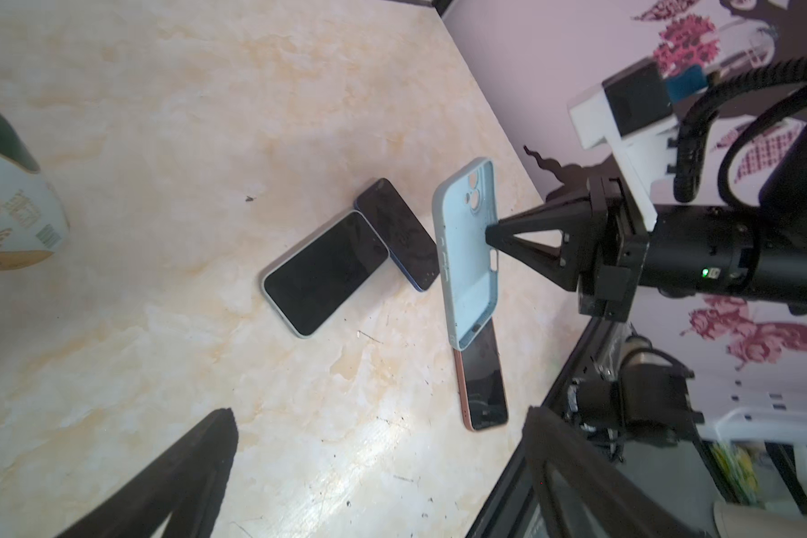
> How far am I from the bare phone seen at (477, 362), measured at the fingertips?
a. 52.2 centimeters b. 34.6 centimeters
b.
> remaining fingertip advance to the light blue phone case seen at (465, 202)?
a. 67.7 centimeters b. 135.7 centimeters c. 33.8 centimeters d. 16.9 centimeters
d.
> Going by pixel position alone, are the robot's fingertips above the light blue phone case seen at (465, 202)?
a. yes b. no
b.
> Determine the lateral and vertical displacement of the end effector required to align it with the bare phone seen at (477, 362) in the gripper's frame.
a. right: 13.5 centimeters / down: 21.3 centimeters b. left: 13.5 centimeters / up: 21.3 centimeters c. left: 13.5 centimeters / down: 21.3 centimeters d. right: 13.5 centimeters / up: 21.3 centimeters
a.
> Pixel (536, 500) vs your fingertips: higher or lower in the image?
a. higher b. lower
b.
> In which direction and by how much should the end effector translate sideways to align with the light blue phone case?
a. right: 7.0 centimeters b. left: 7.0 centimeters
a.
